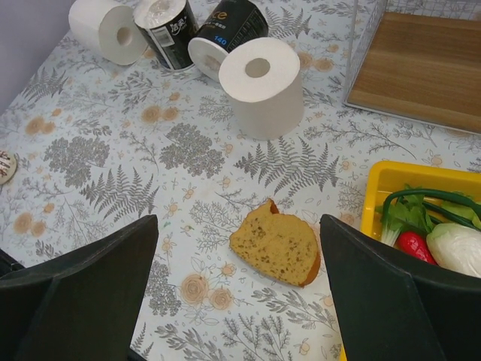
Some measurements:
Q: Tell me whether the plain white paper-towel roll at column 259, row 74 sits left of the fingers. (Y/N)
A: N
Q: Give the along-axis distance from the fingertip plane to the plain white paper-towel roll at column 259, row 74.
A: around 303 mm
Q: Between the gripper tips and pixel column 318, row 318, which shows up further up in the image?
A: the gripper tips
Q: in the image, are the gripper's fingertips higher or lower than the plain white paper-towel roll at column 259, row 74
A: lower
